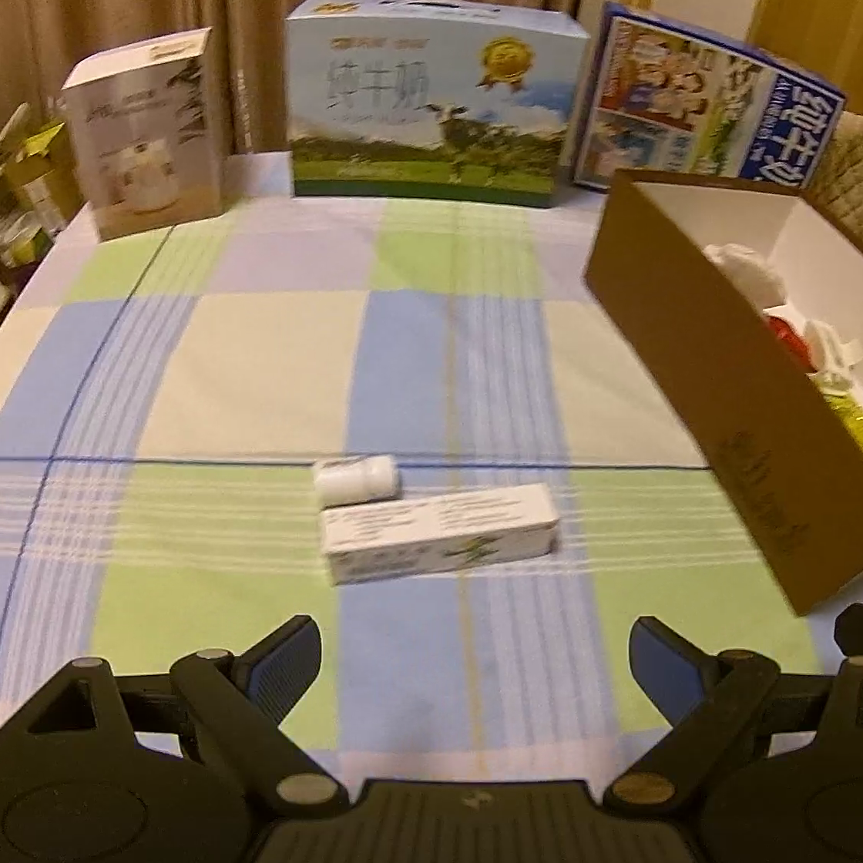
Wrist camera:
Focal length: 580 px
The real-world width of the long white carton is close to four centimetres.
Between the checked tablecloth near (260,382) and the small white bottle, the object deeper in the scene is the checked tablecloth.
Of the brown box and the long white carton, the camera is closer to the long white carton.
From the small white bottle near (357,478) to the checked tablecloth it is twelve centimetres.
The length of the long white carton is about twelve centimetres.
